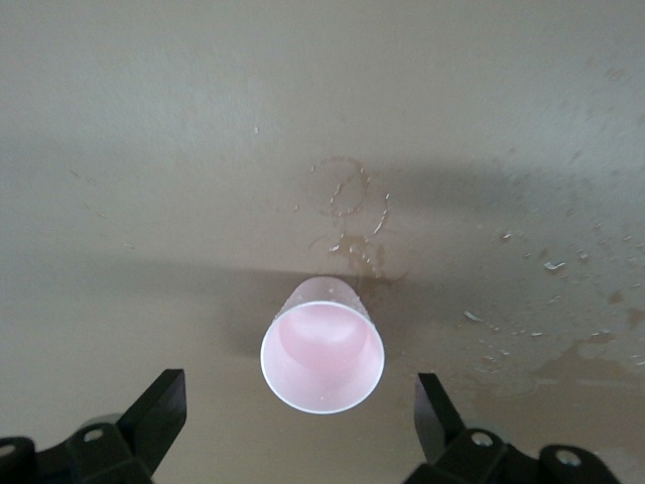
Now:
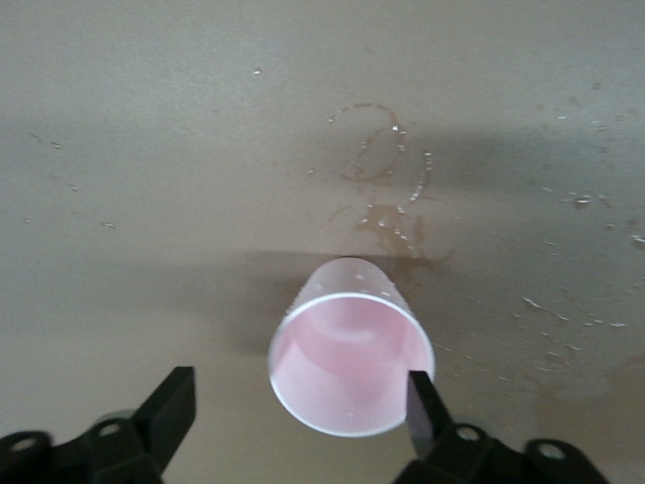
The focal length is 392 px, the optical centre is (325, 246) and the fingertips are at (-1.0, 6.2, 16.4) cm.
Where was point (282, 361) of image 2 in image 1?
[270, 356]
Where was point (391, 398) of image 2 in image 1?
[354, 386]
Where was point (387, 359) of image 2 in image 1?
[352, 358]
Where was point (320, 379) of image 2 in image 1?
[299, 372]
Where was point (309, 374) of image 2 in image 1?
[291, 367]
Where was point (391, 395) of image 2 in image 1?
[354, 384]
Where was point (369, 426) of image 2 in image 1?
[336, 406]
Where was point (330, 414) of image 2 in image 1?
[306, 398]
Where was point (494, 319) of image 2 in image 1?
[440, 328]
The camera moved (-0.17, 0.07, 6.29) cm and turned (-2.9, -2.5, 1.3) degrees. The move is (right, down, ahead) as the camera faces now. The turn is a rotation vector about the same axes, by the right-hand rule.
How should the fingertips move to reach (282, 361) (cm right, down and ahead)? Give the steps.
Same point in image 1: (270, 356)
Lens distortion: small
With the camera's turn undone = (270, 356) rotated by (2.9, 2.5, -1.3) degrees = (290, 335)
Shift in y = 335 - 361 = -26 px
Pixels from centre = 335 - 246 = 89 px
Depth = (focal length × move down - pixels from centre × move ahead) / shift = (392 × 0.07 - 89 × 6.29) / (-26) = (27.44 - 559.81) / (-26) = -532.37 / (-26) = 20.5 cm
Right of the camera = (x - centre x) × depth / focal length = (282 - 325) × 20.5 / 392 = -2.2 cm
Down from the camera = (y - centre y) × depth / focal length = (361 - 246) × 20.5 / 392 = 6.0 cm
From the fingertips = (right, down, depth) - fingertips = (-2.2, 6.0, 20.5) - (-1.0, 6.2, 16.4) = (-1.2, -0.2, 4.1) cm
Between the fingers? no
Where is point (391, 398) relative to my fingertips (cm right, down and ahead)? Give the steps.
Same point in image 1: (354, 386)
Lens distortion: small
With the camera's turn undone = (354, 386) rotated by (2.9, 2.5, -1.3) degrees = (374, 364)
Shift in y = 364 - 398 = -34 px
Pixels from centre = 364 - 246 = 118 px
Depth = (focal length × move down - pixels from centre × move ahead) / shift = (392 × 0.07 - 118 × 6.29) / (-34) = (27.44 - 742.22) / (-34) = -714.78 / (-34) = 21.0 cm
Right of the camera = (x - centre x) × depth / focal length = (391 - 325) × 21.0 / 392 = 3.5 cm
Down from the camera = (y - centre y) × depth / focal length = (398 - 246) × 21.0 / 392 = 8.1 cm
From the fingertips = (right, down, depth) - fingertips = (3.5, 8.1, 21.0) - (-1.0, 6.2, 16.4) = (4.5, 1.9, 4.6) cm
Between the fingers? no
